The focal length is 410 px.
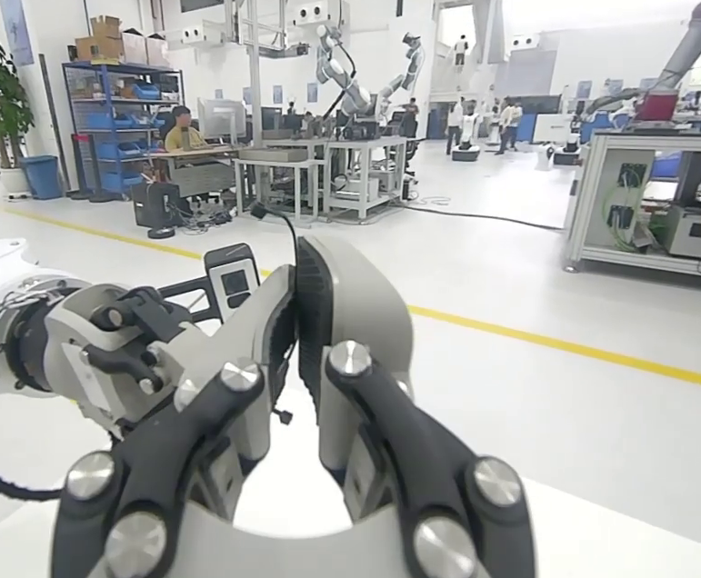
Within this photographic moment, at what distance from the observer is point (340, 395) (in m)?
0.084

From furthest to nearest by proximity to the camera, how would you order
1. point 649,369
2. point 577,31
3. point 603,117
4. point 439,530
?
point 577,31 → point 603,117 → point 649,369 → point 439,530

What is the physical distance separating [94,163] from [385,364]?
547.6 cm

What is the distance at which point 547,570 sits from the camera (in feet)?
1.441

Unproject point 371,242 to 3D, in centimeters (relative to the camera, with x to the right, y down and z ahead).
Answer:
(14.0, -41.4, 352.3)

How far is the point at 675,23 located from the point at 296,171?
18.408 feet

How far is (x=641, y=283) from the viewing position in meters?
2.908

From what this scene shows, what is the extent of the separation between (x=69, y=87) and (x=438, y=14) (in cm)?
531.1

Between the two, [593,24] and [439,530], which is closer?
[439,530]

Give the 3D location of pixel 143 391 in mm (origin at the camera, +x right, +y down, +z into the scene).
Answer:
(-94, 45, 172)

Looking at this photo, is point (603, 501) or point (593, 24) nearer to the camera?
point (603, 501)

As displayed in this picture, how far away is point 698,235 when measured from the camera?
9.133 ft

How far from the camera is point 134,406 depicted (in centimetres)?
17.7

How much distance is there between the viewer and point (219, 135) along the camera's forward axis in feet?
12.786

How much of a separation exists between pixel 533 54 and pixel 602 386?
247.94 inches

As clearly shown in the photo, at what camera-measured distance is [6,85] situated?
151.53 inches

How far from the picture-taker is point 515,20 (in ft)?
21.367

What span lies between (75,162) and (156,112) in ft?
3.765

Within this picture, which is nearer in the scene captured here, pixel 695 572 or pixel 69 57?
pixel 695 572

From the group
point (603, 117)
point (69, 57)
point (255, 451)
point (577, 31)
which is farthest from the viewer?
point (577, 31)

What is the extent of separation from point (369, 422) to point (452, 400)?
1738 millimetres

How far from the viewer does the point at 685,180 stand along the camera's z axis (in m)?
2.997

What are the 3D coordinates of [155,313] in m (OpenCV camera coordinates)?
(-0.089, 0.011, 0.172)
